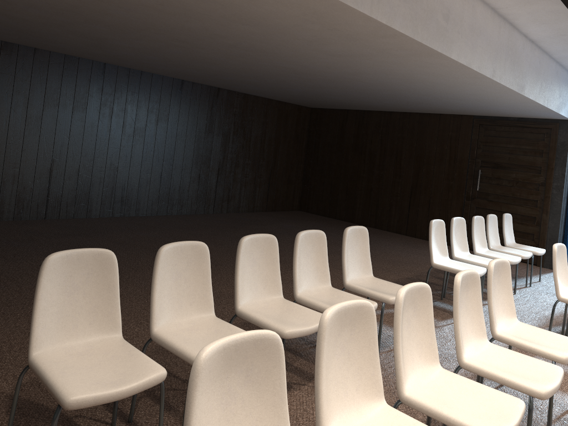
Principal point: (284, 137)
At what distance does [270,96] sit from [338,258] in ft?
13.8

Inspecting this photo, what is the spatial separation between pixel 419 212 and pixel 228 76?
4.69 meters

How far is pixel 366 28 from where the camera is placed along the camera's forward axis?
3702 millimetres

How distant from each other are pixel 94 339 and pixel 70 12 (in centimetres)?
308

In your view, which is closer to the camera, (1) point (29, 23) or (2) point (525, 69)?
(1) point (29, 23)

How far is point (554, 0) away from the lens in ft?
15.0

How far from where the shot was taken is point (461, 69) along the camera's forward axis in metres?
4.82

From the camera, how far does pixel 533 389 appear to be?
2.37 meters

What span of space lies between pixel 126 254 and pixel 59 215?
7.21 feet

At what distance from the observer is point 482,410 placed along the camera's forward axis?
7.00 ft

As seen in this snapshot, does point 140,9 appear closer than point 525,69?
Yes

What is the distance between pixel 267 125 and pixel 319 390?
880 centimetres

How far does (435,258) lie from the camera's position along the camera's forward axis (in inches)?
202

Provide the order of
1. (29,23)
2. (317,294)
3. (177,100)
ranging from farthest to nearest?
1. (177,100)
2. (29,23)
3. (317,294)

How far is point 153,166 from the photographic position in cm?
848

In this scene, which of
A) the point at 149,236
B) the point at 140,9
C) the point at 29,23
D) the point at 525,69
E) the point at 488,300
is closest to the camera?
the point at 488,300

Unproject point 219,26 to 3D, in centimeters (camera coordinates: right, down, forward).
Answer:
(-55, -96, 420)

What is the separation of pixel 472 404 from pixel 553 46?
5341mm

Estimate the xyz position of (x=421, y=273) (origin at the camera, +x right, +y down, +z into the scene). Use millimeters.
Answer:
(1857, 1830, 6551)

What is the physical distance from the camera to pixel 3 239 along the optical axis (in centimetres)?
576

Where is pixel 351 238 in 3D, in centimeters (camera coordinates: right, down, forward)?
(57, 84, 407)

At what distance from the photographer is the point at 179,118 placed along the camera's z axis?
881 cm

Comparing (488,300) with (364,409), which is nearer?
(364,409)
